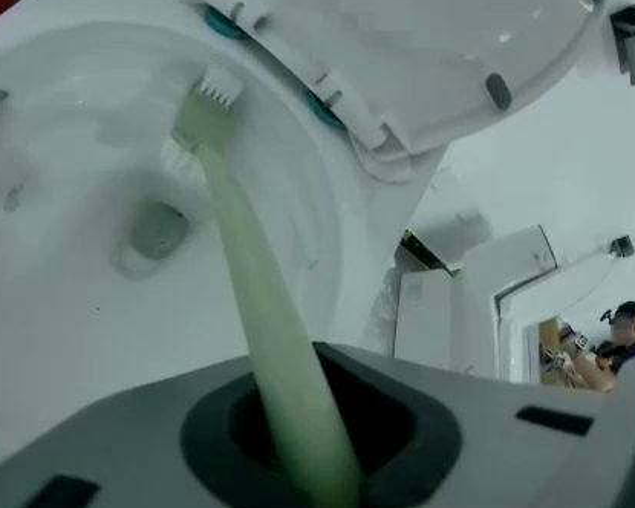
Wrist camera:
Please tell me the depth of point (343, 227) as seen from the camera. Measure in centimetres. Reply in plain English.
Point (343, 227) lies at roughly 20.6cm from the camera.
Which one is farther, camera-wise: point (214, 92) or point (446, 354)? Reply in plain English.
Of the two, point (214, 92) and point (446, 354), the farther is point (446, 354).
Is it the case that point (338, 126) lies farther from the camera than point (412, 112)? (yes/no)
yes
